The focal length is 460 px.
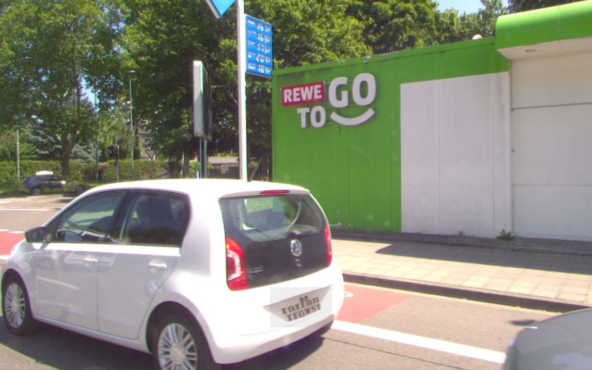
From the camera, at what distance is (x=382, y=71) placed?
391 inches

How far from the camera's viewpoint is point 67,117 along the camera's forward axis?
4216cm

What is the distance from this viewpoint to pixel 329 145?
10901mm

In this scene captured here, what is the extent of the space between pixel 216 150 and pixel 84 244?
82.2 feet

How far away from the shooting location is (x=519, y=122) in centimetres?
837

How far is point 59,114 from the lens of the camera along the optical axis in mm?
42165

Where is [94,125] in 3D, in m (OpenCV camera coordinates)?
(-18.82, -5.47, 46.72)

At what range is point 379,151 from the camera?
1004cm

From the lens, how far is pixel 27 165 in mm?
57702

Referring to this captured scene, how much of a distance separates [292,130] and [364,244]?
3757mm

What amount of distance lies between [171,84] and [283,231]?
21.6 metres

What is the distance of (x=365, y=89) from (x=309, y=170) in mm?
2347

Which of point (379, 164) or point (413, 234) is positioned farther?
point (379, 164)

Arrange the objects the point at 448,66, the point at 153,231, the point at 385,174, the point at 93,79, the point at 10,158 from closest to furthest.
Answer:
the point at 153,231 → the point at 448,66 → the point at 385,174 → the point at 93,79 → the point at 10,158

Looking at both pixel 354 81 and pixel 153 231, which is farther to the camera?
pixel 354 81

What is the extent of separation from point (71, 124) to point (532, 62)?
46896 millimetres

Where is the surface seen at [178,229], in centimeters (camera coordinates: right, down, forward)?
(-82, 30, 344)

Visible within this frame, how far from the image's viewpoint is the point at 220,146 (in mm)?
28862

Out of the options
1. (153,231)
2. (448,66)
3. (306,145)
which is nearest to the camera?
(153,231)

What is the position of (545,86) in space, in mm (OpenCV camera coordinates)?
(4619, -1742, 8053)

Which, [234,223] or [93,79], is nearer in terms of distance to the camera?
[234,223]

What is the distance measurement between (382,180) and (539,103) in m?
3.52

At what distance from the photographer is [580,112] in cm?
773
